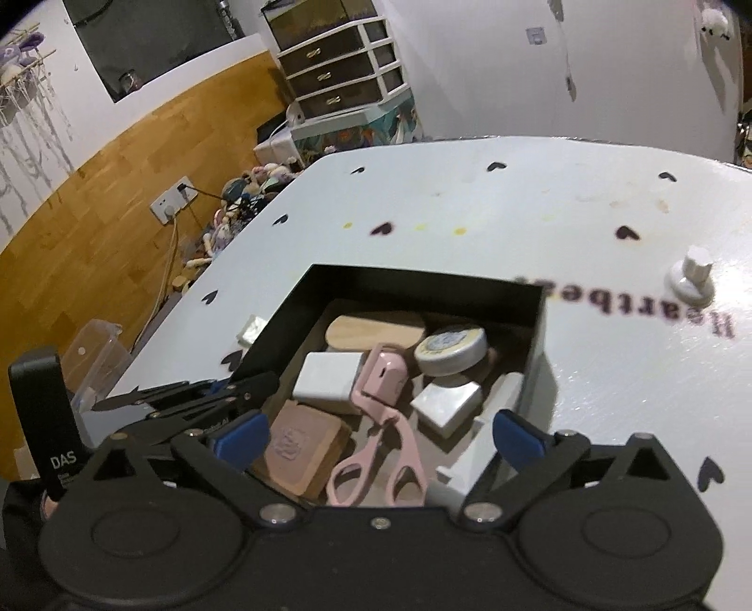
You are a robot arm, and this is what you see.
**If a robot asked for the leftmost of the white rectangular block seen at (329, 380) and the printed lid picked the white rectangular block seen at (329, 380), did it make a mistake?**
No.

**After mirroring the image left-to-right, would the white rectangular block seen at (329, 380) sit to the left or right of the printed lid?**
Right.

